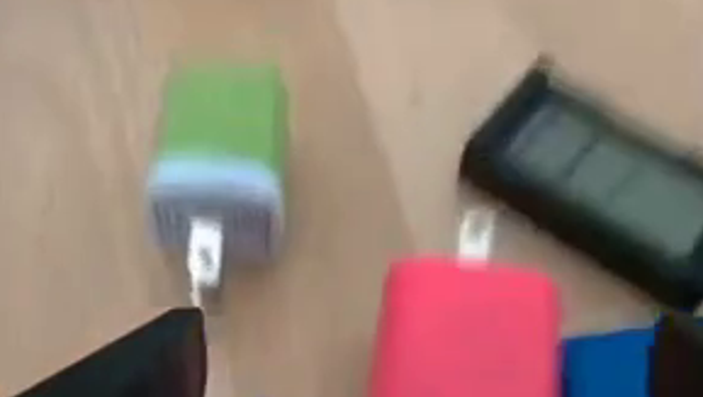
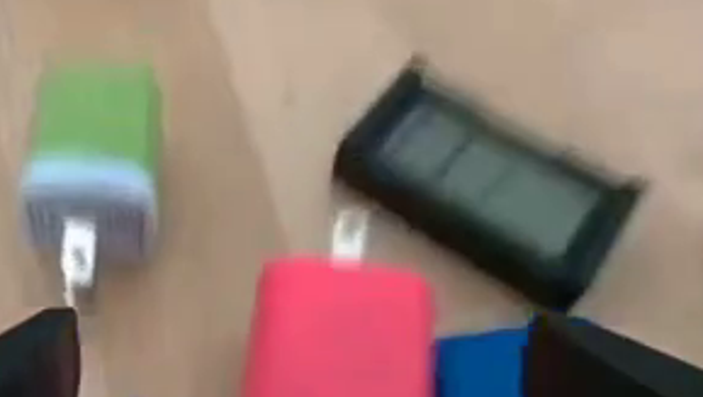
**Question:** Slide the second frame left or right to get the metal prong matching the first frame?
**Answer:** Right

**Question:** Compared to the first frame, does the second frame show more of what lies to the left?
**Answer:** No

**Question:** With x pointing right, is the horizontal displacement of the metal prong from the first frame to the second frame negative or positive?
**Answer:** Negative

